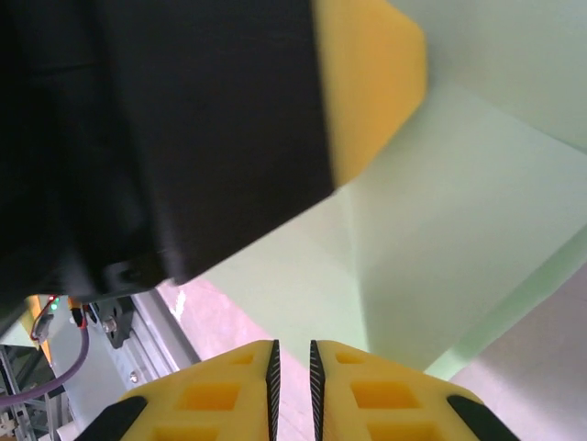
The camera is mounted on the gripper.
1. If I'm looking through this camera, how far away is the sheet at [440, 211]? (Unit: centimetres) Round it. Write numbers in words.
Nine centimetres
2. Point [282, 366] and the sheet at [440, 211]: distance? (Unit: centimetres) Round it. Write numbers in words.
Ten centimetres
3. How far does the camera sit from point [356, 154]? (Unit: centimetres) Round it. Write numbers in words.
Seven centimetres
